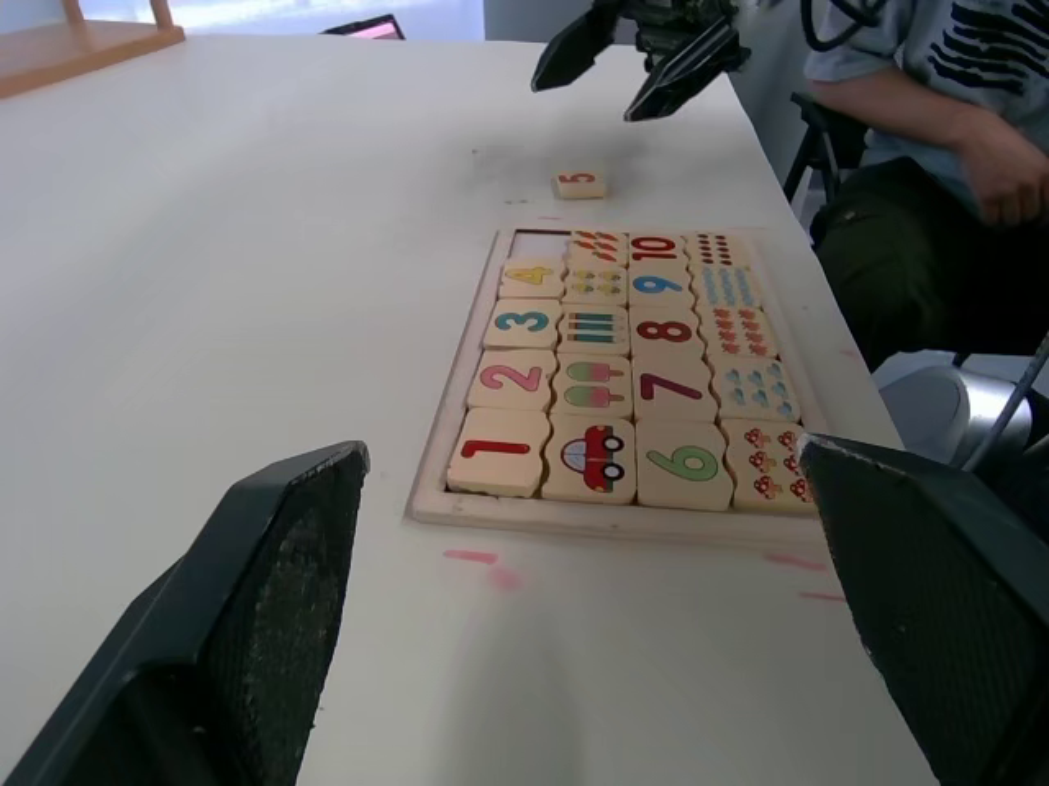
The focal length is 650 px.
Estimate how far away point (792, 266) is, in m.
0.314
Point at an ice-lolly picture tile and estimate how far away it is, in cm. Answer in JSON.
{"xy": [751, 388], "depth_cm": 23.0}
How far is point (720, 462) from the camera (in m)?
0.201
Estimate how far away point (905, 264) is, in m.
0.821
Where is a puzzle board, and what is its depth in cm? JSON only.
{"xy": [628, 400], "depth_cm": 22.5}
